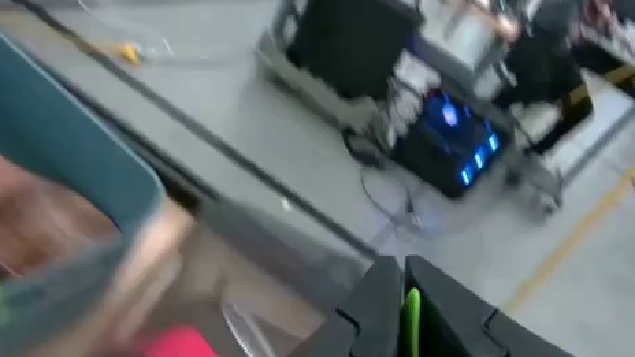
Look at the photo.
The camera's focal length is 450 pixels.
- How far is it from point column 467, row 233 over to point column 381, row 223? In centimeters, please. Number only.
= 53.3
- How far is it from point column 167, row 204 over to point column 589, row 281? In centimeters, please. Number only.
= 262.8
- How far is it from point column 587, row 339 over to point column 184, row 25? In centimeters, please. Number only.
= 264.2
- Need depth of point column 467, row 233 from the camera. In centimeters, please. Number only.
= 216.6
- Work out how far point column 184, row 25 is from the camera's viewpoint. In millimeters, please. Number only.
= 2565
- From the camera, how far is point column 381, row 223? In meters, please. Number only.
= 1.933
